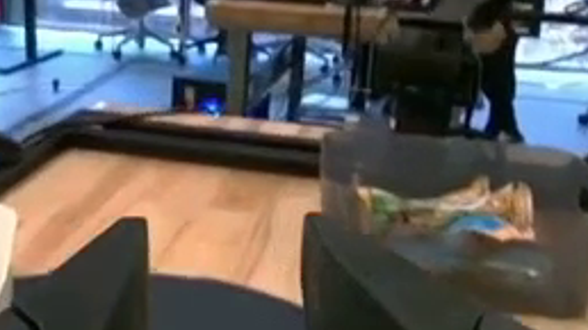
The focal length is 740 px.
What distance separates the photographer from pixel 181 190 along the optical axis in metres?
0.706

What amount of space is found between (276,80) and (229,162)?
231.5 centimetres

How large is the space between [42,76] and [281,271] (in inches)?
153.70

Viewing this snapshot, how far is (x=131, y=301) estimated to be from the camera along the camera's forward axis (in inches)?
3.26

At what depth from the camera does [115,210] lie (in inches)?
25.26

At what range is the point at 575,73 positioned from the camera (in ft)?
13.292

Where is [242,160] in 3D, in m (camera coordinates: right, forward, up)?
(-0.057, 0.785, 0.005)

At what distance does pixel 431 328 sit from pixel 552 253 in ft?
1.587

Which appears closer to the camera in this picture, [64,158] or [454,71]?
[454,71]

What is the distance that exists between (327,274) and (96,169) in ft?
2.200

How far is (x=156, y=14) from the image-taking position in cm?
455.6

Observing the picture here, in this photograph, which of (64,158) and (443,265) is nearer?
(443,265)

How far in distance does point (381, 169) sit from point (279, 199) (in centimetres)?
11.4

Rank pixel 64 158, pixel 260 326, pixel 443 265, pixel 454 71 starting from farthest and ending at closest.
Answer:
pixel 64 158, pixel 454 71, pixel 443 265, pixel 260 326

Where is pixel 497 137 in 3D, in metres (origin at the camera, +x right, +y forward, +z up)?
(0.181, 0.716, 0.026)

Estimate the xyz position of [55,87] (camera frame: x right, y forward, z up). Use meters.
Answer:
(-1.328, 3.947, 0.429)

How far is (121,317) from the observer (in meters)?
0.076

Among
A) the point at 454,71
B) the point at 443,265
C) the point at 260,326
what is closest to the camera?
the point at 260,326

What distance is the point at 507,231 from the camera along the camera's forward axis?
20.74 inches

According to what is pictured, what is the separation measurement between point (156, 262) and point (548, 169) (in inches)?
12.38

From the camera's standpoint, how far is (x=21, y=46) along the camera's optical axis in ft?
15.425

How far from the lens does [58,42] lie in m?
4.708
